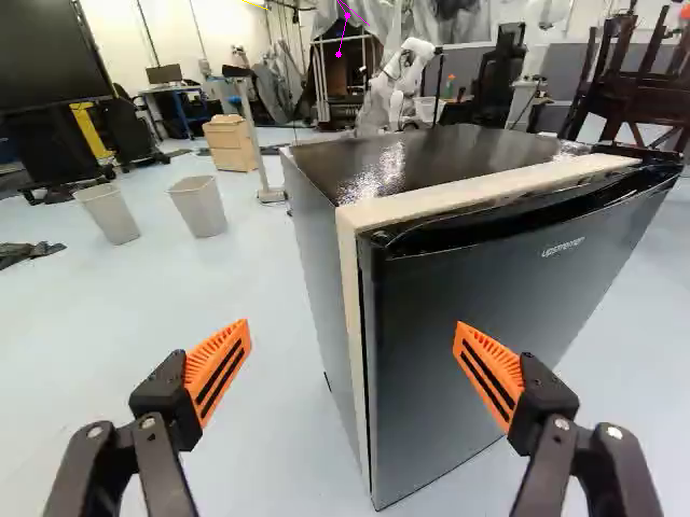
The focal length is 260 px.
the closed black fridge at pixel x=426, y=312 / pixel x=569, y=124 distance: 263.9 centimetres
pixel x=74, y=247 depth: 192.3 centimetres
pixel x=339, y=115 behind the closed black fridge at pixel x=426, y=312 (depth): 509.9 centimetres
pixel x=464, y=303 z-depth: 28.1 centimetres
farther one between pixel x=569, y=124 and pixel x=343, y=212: Pixel x=569, y=124
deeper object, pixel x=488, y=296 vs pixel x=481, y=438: Pixel x=481, y=438
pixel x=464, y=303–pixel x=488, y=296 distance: 3.6 centimetres
